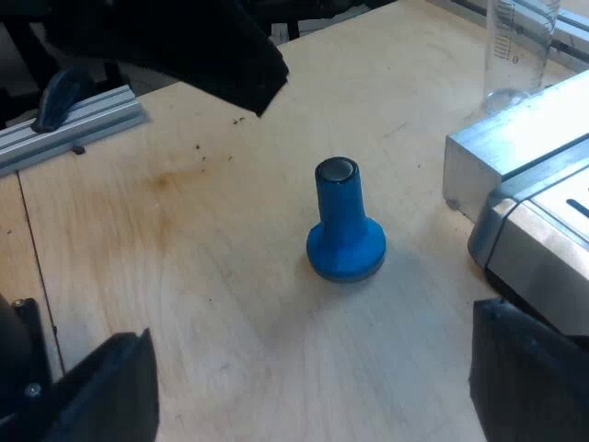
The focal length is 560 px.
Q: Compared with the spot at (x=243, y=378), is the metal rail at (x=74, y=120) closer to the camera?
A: No.
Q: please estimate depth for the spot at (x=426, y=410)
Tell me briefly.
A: Estimated at 11.1 inches.
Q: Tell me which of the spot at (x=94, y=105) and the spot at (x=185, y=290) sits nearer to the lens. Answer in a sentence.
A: The spot at (x=185, y=290) is closer to the camera.
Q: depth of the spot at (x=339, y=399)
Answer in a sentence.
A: I'd estimate 11.5 inches.
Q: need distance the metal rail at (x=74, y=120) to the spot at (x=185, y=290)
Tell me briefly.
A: Looks like 8.9 inches.
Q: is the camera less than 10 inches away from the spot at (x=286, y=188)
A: No.
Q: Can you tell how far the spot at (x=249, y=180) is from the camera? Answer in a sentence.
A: The depth is 17.0 inches.
